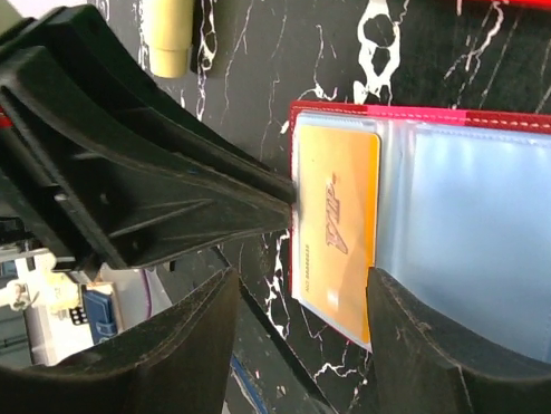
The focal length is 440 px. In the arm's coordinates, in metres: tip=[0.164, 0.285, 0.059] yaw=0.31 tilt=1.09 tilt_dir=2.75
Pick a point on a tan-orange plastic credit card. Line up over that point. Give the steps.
Tan-orange plastic credit card: pixel (339, 160)
Spot straight below the gripper: (378, 258)
Error right in the picture ≈ -0.022 m
Error up in the picture ≈ 0.035 m
Picture right, in the arm's axes = (cos(yaw), sin(yaw)) = (cos(0.31), sin(0.31)) = (0.952, 0.305)
Picture up, in the arm's axes = (-sin(yaw), cos(yaw)) = (-0.305, 0.952)
Move = error right × picture right + error up × picture up = -0.022 × (0.952, 0.305) + 0.035 × (-0.305, 0.952) = (-0.032, 0.027) m
New position = tip + move = (0.164, 0.285) + (-0.032, 0.027) = (0.132, 0.312) m
Length of the move = √((-0.032)² + 0.027²) = 0.042 m
Lined up to begin with (within 0.02 m)? 0.042 ≥ 0.02, so no
